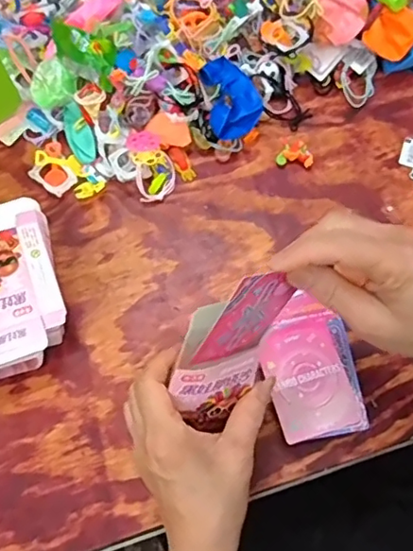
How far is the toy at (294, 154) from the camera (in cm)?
56.1
